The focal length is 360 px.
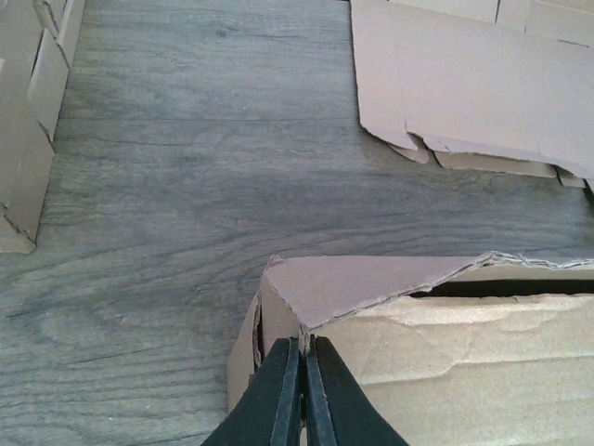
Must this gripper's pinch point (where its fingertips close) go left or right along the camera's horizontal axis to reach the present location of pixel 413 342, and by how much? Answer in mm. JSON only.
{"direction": "right", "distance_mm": 67}

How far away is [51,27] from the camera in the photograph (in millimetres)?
331

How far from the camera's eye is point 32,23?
299 millimetres

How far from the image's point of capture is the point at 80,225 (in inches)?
12.07

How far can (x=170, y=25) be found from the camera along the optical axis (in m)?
0.431

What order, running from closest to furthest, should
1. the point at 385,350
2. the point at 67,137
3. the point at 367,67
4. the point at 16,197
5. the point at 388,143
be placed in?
the point at 385,350, the point at 16,197, the point at 67,137, the point at 388,143, the point at 367,67

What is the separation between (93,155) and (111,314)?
0.153 metres

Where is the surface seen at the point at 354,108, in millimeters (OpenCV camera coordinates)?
(64, -141, 435)

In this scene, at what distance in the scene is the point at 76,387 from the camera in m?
0.257

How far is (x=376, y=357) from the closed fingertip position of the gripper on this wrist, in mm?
124

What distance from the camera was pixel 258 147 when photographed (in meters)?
0.381

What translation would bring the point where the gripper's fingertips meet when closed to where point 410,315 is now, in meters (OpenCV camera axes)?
(0.066, 0.019, 0.123)

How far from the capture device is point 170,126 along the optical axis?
36.9 cm

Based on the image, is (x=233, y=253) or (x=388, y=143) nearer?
(x=233, y=253)

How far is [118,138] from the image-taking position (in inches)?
13.77

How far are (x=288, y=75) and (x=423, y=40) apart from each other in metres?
0.224

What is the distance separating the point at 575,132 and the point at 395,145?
0.291m

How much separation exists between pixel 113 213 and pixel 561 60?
676 mm

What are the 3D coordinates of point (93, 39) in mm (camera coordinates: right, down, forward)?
(-229, -206, 397)

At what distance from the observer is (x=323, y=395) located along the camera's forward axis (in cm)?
6.3

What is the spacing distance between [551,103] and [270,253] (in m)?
0.473

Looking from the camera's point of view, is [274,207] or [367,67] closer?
[274,207]

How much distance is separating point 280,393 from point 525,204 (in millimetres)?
455

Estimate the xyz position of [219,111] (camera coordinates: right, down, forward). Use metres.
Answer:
(-0.087, -0.123, 0.390)

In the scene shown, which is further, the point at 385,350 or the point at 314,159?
the point at 314,159

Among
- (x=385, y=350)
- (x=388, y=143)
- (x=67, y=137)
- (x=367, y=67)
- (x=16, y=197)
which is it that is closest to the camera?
(x=385, y=350)

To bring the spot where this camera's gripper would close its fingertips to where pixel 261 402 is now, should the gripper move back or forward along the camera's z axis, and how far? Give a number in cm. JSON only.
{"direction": "back", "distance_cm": 3.5}
